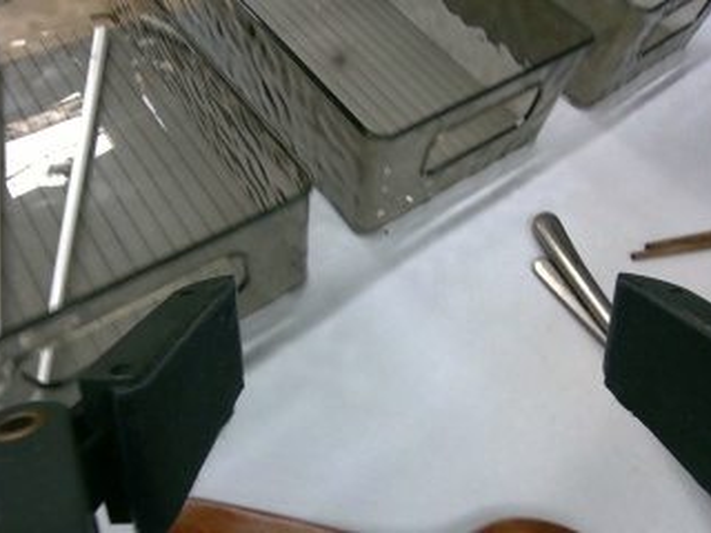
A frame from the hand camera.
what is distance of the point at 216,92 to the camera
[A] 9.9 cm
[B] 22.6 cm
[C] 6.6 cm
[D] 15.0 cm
[B]
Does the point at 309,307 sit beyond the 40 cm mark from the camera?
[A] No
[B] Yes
[A]
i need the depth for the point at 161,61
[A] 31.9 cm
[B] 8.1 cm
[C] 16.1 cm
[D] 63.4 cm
[A]
